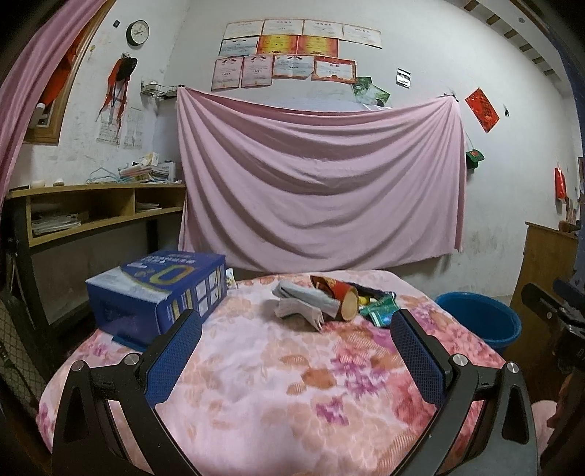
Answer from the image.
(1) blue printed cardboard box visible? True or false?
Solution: true
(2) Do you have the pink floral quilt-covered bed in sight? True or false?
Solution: true
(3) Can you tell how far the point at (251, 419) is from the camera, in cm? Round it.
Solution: around 15 centimeters
